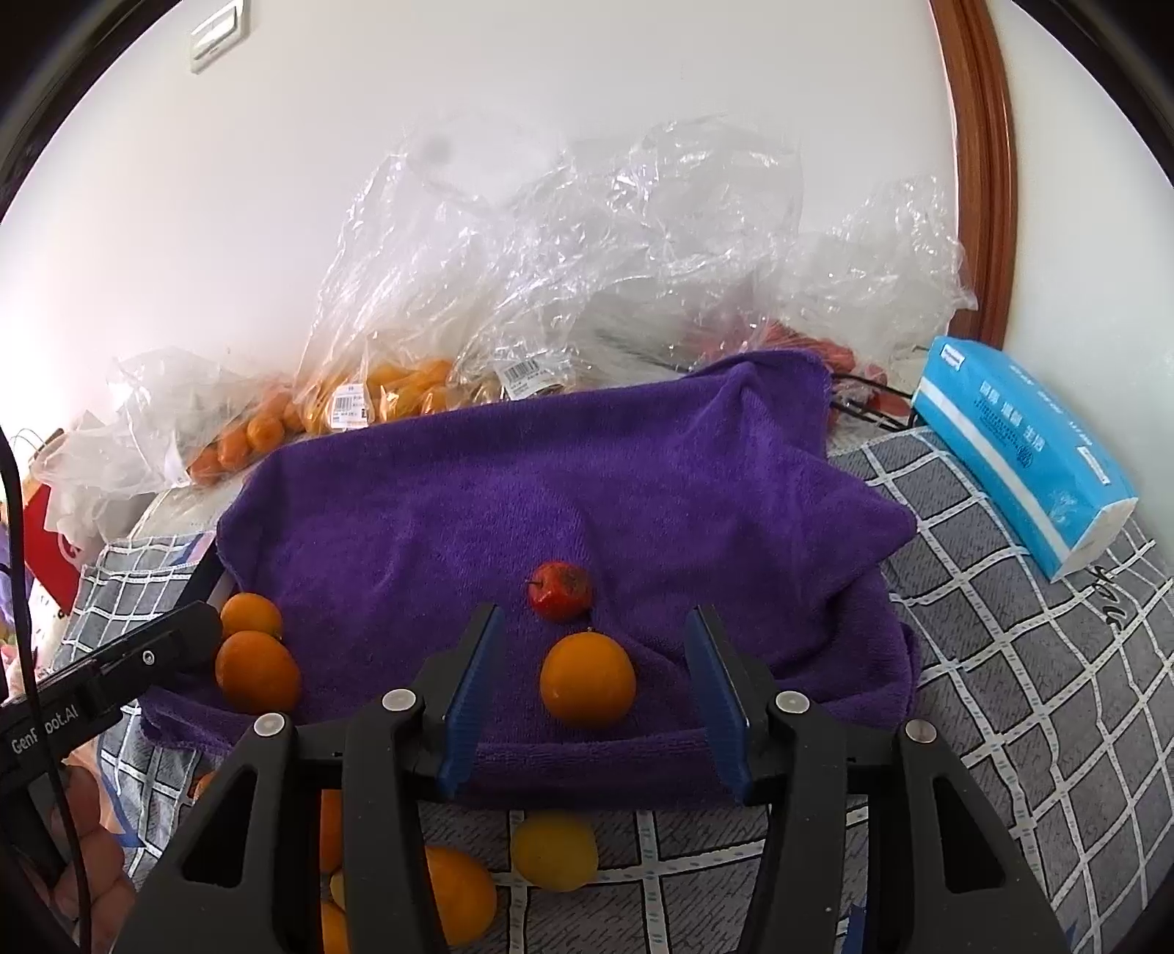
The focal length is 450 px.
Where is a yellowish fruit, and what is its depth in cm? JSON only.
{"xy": [552, 846], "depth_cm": 9.9}
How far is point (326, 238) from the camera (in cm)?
32.2
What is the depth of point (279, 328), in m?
0.37
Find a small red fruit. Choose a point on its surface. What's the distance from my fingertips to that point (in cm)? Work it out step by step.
Where the fingertips would meet: at (599, 625), depth ~ 12.9 cm
Small red fruit: at (560, 588), depth ~ 16.9 cm
Forward = object depth - fingertip depth = 16.9 - 12.9 = 4.0 cm
Right of the fingertips ~ -1.5 cm
Down from the fingertips ~ -0.3 cm
Straight-line distance = sqrt(forward**2 + right**2 + down**2) = sqrt(4.0**2 + (-1.5)**2 + (-0.3)**2) = 4.3 cm
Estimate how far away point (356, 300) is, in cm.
30.8
